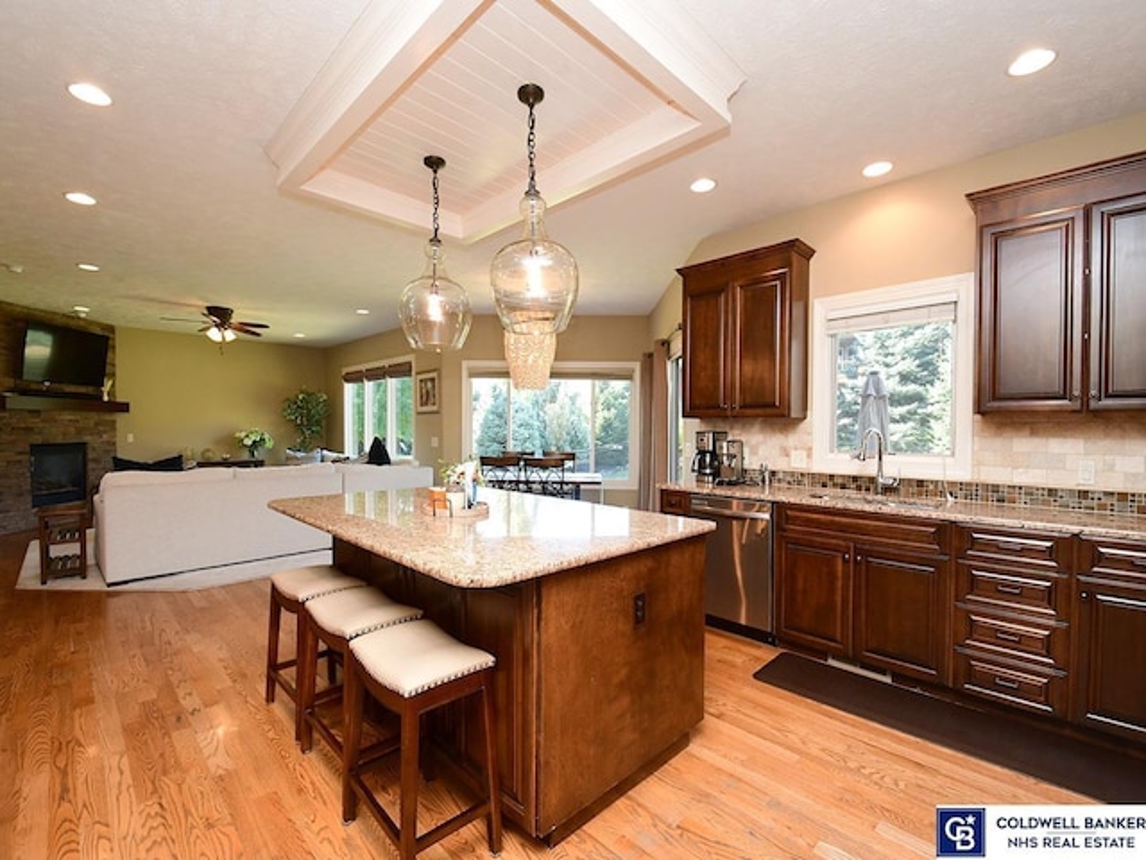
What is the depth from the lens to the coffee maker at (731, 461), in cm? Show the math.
Opposite edges: (731, 438), (731, 484)
Real size parallel to the image plane: about 32.9 cm
Size in the image = 484 - 438 = 46 px
Focal length: about 530 px
Depth = focal length * real size / size in the image = 530 * 32.9 / 46 = 379.1 cm
